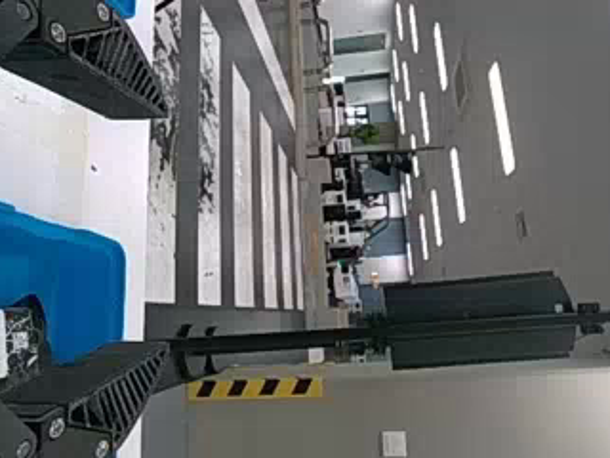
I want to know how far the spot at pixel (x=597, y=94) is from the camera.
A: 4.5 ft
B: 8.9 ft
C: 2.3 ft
B
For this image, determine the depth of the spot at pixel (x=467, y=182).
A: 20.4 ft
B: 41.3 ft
A
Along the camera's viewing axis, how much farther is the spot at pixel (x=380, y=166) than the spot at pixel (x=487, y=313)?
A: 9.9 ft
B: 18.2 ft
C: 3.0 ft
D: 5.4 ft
B
